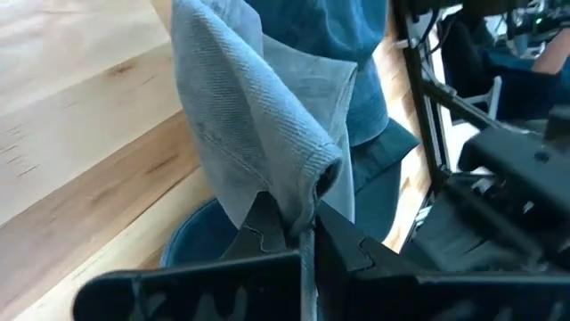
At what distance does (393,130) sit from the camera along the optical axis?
336 millimetres

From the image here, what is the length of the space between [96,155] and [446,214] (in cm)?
22.1

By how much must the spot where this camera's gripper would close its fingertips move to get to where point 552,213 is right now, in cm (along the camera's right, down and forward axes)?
(11.4, 0.4, 2.3)

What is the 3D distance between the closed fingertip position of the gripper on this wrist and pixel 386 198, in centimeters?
25.8

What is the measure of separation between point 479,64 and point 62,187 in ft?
6.789

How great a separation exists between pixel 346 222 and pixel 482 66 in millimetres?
2045

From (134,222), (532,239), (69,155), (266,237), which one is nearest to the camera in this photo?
(266,237)

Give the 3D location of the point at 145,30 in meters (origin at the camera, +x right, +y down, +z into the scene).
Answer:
(-0.097, -0.090, 0.195)

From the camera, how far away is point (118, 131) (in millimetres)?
187

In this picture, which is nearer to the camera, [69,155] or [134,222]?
[69,155]

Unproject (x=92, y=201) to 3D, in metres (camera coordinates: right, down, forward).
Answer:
(-0.121, 0.023, 0.178)

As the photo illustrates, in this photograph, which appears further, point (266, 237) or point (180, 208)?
point (180, 208)

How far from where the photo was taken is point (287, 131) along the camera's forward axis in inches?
3.48

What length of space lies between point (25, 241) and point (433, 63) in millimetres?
606

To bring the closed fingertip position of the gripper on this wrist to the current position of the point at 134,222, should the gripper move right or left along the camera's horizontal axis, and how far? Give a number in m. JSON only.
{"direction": "left", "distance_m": 0.115}

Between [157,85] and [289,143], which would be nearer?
[289,143]

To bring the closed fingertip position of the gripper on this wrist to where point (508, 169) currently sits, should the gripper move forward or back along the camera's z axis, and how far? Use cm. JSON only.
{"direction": "forward", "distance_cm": 3.2}

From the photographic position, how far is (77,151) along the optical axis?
6.73 inches

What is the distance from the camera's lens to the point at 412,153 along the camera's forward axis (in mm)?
551

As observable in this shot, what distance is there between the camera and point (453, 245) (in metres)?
0.169

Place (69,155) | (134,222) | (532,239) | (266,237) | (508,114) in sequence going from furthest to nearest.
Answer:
(508,114) > (134,222) > (69,155) > (532,239) > (266,237)

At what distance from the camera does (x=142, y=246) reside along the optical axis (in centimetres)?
20.1

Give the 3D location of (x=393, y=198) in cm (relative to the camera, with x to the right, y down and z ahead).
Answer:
(12.7, 4.2, 34.4)

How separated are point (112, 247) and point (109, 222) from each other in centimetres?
1.7

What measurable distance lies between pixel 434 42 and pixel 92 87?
52.9cm

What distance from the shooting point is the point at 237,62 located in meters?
0.101

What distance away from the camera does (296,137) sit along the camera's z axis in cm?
8.7
